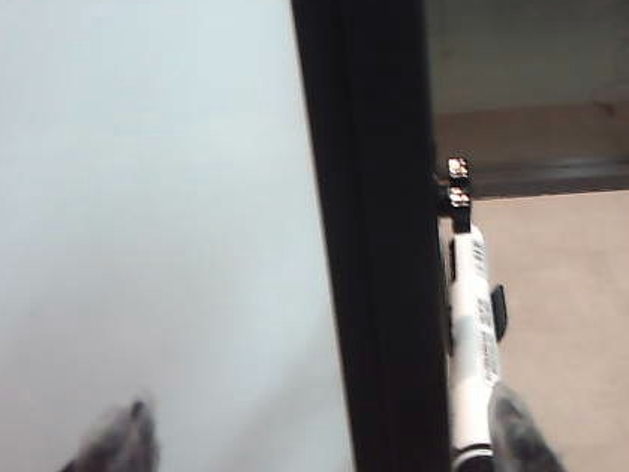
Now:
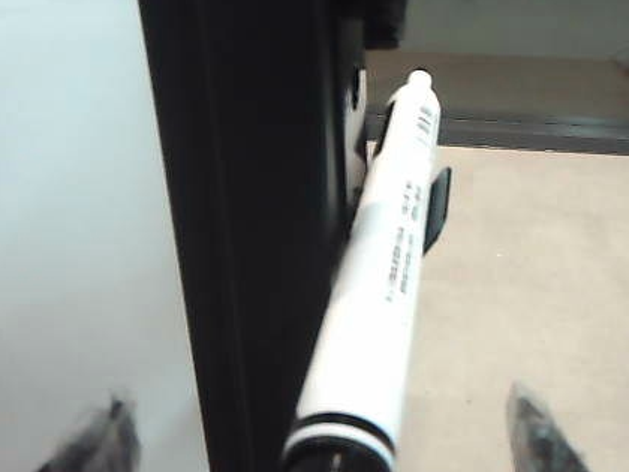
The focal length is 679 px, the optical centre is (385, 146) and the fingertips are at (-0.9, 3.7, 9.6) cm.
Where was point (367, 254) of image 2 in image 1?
[468, 353]
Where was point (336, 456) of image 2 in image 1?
[483, 465]
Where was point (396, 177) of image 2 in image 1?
[471, 297]
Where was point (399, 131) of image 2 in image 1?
[464, 263]
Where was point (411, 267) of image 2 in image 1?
[495, 356]
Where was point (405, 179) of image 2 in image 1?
[476, 297]
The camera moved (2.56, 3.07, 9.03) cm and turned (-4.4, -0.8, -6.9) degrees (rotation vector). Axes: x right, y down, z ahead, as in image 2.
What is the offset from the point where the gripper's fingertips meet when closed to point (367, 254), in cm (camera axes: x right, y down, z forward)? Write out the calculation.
Same point in image 1: (468, 353)
Lens distortion: small
With the camera's turn undone = (468, 353) rotated by (4.4, 0.8, 6.9) degrees = (454, 306)
Parallax in x = 454 - 367 = 87 px
Pixels from centre = 454 - 385 = 69 px
Depth = (focal length * move right - pixels from centre * move ahead) / parallax = (679 * 2.56 - 69 * 9.03) / 87 = (1738.24 - 623.07) / 87 = 1115.17 / 87 = 12.8 cm
Right of the camera = (x - centre x) * depth / focal length = (367 - 385) * 12.8 / 679 = -0.3 cm
Down from the camera = (y - centre y) * depth / focal length = (254 - 146) * 12.8 / 679 = 2.0 cm
Offset = (right, down, depth) - fingertips = (-0.3, 2.0, 12.8) - (-0.9, 3.7, 9.6) = (0.6, -1.7, 3.2) cm
Would the fingertips close on that exact spot? no
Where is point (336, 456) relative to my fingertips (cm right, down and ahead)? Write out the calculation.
Same point in image 1: (483, 465)
Lens distortion: small
With the camera's turn undone = (483, 465) rotated by (4.4, 0.8, 6.9) degrees = (455, 414)
Parallax in x = 455 - 336 = 119 px
Pixels from centre = 455 - 385 = 70 px
Depth = (focal length * move right - pixels from centre * move ahead) / parallax = (679 * 2.56 - 70 * 9.03) / 119 = (1738.24 - 632.1) / 119 = 1106.14 / 119 = 9.3 cm
Right of the camera = (x - centre x) * depth / focal length = (336 - 385) * 9.3 / 679 = -0.7 cm
Down from the camera = (y - centre y) * depth / focal length = (456 - 146) * 9.3 / 679 = 4.2 cm
Offset = (right, down, depth) - fingertips = (-0.7, 4.2, 9.3) - (-0.9, 3.7, 9.6) = (0.2, 0.5, -0.3) cm
Would the fingertips close on that exact spot? yes
